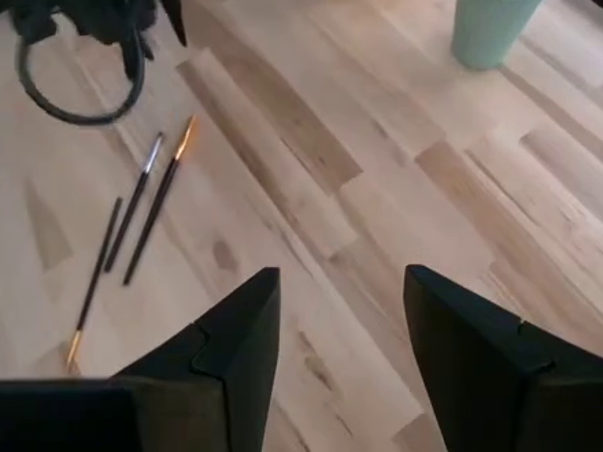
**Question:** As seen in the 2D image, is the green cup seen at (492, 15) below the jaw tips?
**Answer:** no

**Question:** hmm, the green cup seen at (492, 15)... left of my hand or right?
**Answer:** right

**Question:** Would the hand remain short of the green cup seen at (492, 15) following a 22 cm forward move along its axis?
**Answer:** yes

